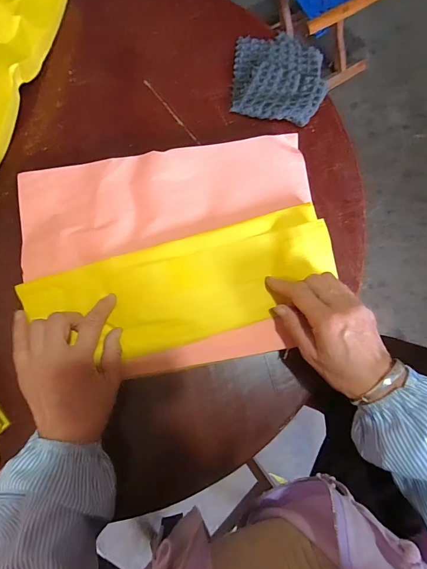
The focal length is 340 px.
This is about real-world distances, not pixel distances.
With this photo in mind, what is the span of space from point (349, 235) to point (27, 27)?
1.634ft

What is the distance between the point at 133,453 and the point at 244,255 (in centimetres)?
28.6

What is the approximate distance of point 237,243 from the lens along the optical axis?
39.8 cm

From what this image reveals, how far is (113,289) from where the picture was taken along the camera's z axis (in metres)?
0.387

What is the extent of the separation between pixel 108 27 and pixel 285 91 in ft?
0.909

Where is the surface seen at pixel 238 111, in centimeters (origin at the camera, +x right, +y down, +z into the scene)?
(3.3, -23.5, 46.4)

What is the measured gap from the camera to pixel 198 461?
15.76 inches

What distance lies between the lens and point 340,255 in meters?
0.448

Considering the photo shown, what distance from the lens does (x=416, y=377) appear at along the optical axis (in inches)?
12.97

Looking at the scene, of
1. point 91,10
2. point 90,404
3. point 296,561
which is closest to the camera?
point 296,561

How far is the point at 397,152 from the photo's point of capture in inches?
43.75

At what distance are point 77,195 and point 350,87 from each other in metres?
1.086

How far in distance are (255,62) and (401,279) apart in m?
0.830

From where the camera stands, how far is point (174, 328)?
1.253 feet

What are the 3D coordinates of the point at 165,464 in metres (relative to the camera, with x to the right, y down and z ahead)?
(-0.060, 0.224, 0.413)

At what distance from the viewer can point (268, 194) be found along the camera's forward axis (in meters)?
0.425

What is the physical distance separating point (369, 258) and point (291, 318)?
0.821 m

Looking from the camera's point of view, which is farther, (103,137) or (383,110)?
(383,110)

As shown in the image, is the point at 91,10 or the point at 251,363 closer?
the point at 251,363

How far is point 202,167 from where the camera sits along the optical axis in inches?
16.60

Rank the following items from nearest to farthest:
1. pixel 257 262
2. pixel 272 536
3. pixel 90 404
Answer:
pixel 272 536, pixel 90 404, pixel 257 262

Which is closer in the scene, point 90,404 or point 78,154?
point 90,404

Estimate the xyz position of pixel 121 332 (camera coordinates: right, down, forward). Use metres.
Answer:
(-0.105, 0.055, 0.381)
